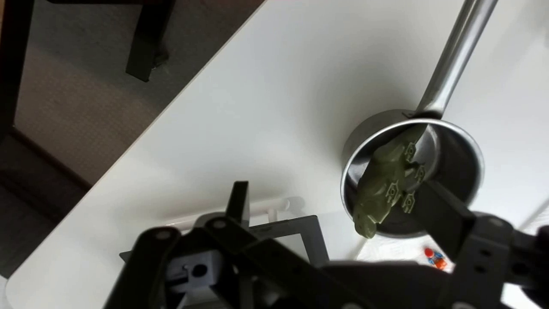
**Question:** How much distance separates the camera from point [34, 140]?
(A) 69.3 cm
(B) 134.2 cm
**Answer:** B

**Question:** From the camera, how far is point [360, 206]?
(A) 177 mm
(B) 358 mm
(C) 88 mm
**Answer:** B

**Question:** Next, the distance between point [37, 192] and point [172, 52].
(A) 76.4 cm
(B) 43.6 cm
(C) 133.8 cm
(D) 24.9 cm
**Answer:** A

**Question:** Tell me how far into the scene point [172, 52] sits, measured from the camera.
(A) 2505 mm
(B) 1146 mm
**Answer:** B

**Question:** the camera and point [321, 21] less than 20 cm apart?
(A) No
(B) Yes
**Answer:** A

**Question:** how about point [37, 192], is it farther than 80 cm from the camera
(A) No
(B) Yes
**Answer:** B

